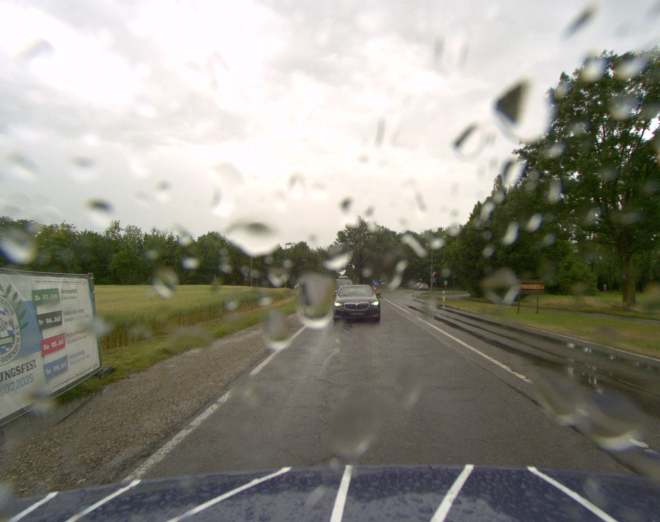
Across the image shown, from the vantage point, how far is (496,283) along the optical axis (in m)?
32.0

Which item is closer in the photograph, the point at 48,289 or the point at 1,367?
the point at 1,367

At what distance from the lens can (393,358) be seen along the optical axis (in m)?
7.54

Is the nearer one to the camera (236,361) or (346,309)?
(236,361)

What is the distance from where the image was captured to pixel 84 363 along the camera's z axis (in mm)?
6292

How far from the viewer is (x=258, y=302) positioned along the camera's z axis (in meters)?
24.9

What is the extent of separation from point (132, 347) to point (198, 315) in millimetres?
5155

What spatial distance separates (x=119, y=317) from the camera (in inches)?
441

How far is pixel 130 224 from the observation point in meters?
82.7

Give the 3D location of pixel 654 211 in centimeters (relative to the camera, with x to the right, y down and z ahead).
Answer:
(1630, -249, 1711)

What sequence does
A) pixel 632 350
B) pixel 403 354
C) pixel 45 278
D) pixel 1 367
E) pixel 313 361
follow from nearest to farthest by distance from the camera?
1. pixel 1 367
2. pixel 313 361
3. pixel 403 354
4. pixel 632 350
5. pixel 45 278

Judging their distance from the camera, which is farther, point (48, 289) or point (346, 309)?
point (346, 309)

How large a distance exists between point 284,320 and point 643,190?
19447 millimetres

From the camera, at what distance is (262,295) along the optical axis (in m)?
29.3

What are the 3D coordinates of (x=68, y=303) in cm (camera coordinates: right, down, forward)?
(-427, 72, 606)

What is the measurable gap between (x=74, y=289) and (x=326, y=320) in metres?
10.2

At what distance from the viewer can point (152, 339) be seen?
12.2 meters

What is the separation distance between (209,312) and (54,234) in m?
81.7

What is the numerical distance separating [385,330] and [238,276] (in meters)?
67.2

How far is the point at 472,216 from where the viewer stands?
35.0 m

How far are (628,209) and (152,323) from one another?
24464 millimetres

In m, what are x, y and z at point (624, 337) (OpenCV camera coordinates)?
(9.69, 2.50, 10.97)

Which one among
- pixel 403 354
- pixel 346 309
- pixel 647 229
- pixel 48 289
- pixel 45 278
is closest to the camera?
pixel 48 289
